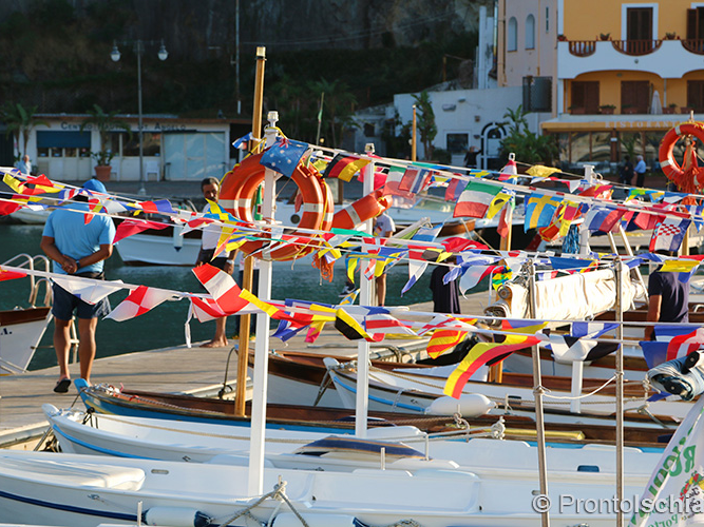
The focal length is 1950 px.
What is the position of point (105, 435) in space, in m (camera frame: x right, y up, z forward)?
(-1.73, -1.21, 13.61)

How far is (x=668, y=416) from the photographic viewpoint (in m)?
15.9

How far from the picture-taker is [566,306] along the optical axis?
14.9 m

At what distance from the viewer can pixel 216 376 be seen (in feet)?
69.9

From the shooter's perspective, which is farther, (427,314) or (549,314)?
(549,314)

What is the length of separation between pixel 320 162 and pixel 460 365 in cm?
611

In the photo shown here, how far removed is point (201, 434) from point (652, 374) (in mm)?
7334

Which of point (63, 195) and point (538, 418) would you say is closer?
point (538, 418)

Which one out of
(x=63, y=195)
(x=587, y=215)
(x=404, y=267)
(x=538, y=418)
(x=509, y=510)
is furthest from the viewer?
(x=404, y=267)

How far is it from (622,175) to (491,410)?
5744 cm

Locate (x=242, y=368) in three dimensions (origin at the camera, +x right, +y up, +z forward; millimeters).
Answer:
(-830, -794, 14718)

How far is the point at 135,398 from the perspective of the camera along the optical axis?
51.9 feet

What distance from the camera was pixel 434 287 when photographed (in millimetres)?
22766

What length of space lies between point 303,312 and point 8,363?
17131mm

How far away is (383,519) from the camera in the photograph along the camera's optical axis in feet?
35.6

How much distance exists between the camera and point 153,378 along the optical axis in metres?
21.0

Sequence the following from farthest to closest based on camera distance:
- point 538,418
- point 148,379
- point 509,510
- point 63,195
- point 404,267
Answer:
point 404,267, point 148,379, point 63,195, point 509,510, point 538,418

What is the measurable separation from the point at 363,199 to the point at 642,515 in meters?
4.39

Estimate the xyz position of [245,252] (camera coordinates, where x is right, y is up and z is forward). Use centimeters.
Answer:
(-60, 6, 1097)

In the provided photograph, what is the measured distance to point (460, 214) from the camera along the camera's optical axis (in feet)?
54.0

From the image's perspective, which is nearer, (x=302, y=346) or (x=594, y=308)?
(x=594, y=308)

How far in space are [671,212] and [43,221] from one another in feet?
189

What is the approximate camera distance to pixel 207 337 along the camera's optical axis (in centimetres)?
3500
